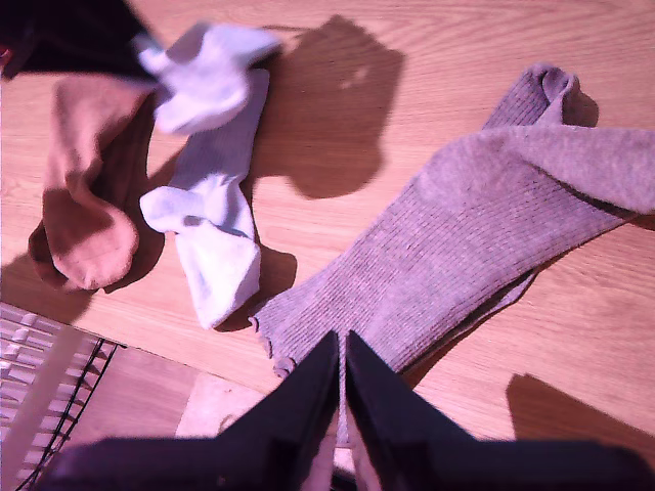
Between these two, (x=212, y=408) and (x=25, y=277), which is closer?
(x=25, y=277)

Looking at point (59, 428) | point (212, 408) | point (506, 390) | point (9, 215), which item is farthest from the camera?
point (59, 428)

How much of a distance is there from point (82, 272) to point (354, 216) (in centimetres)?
20.6

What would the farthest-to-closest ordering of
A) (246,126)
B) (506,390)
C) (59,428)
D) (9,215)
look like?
(59,428), (9,215), (246,126), (506,390)

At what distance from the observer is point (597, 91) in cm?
26.9

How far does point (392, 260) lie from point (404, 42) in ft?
0.60

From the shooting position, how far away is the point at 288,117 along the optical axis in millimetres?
361

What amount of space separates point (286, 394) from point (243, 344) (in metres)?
0.20

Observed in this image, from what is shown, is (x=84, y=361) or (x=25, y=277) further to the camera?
(x=84, y=361)

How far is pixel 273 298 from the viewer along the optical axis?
0.29m

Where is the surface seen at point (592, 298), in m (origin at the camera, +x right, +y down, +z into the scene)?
(0.123, 0.024, 0.223)

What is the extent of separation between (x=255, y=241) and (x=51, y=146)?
0.19 meters

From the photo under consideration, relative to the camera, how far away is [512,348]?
22.7 centimetres

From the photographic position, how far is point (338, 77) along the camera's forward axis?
35.8 centimetres

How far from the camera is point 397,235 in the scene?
0.26m

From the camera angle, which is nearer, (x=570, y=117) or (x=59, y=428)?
(x=570, y=117)

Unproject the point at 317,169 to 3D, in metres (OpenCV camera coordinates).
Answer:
(-0.012, -0.056, 0.326)

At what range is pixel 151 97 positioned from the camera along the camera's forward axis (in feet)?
1.42

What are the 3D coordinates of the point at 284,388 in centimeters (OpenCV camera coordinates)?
(-1.0, 2.9, 9.5)

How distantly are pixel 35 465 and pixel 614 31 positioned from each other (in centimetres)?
159.5

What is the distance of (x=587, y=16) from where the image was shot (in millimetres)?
294

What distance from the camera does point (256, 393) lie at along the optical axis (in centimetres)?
27.3

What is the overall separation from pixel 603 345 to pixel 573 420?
3.7 cm
